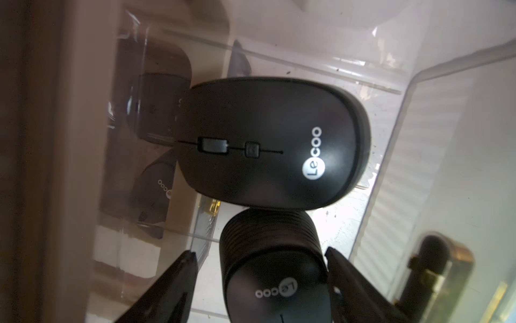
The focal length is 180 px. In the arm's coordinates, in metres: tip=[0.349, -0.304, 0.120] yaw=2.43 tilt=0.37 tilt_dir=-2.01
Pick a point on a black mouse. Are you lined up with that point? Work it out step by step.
Black mouse: pixel (273, 282)
Where the gripper would land: (258, 260)
Gap right in the image: about 0.009 m
Gap up in the image: about -0.006 m
Image right, in the arm's axes = (cos(yaw), sin(yaw)) = (cos(2.43), sin(2.43)) = (-0.757, 0.653)
Image up, in the arm's axes = (-sin(yaw), cos(yaw)) = (-0.653, -0.757)
Move = gap right * image right + gap up * image up = 0.009 * (-0.757, 0.653) + (-0.006) * (-0.653, -0.757) = (-0.003, 0.010) m
Target = tip + move = (0.349, -0.304) + (-0.003, 0.010) = (0.346, -0.294) m
Length of the move = sqrt((-0.003)^2 + 0.010^2) = 0.010 m
Lined up (within 0.02 m)? 0.010 < 0.02, so yes
